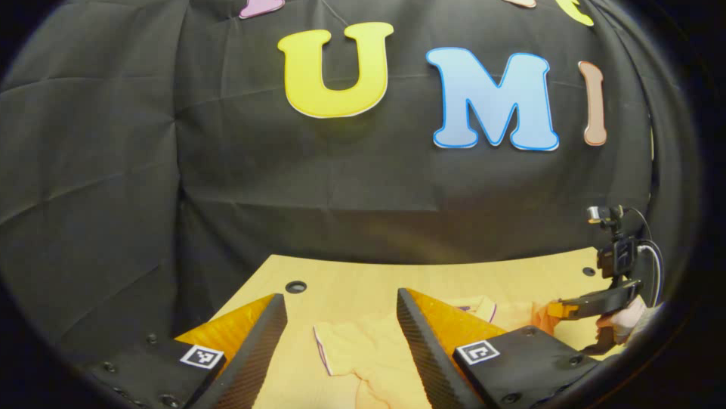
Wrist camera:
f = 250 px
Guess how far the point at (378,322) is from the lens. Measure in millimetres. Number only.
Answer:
488
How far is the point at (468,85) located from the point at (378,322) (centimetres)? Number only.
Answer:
75
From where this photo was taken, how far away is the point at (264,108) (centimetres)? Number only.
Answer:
70
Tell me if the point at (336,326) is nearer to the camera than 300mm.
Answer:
no
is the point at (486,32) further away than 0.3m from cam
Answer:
yes
